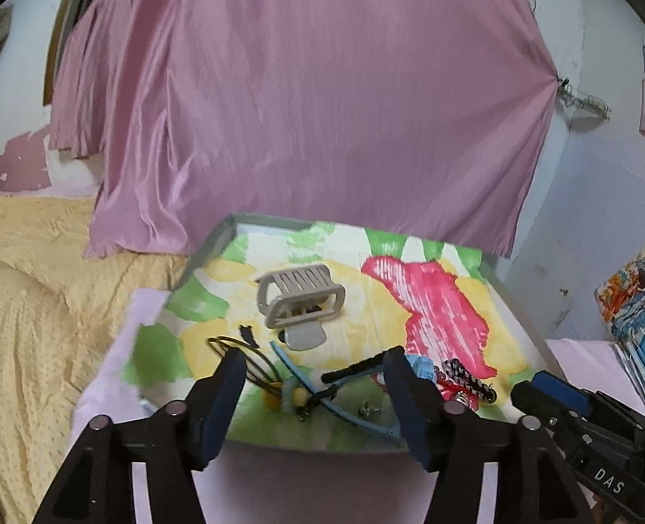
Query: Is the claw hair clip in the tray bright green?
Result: No, it's grey.
Query: Guess how far the spot at pixel (307, 132) is from the lens.
Result: roughly 79.3 centimeters
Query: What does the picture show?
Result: A black robot gripper is in front of a tray with a colourful painted base holding a grey claw hair clip and various bands and cords, with a pink curtain hanging behind.
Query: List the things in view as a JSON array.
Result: ["pink curtain", "tray", "grey claw hair clip", "black cords", "light blue band or cord", "black gripper", "yellow bedding", "wall"]
